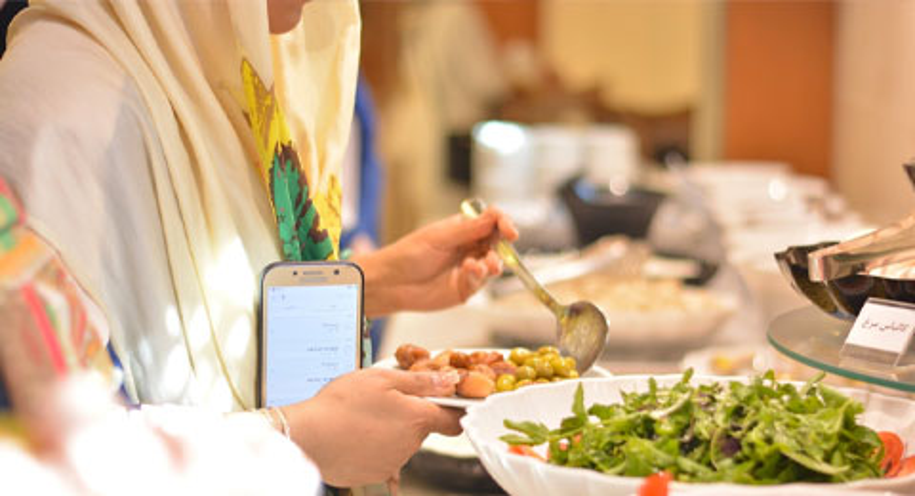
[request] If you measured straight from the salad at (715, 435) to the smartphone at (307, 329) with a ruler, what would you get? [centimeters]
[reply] 36 cm.
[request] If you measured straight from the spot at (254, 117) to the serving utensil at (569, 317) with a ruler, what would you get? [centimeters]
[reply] 34 cm.
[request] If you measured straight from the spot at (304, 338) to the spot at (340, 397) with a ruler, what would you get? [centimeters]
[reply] 13 cm.
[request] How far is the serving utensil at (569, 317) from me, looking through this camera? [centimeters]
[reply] 153 cm.
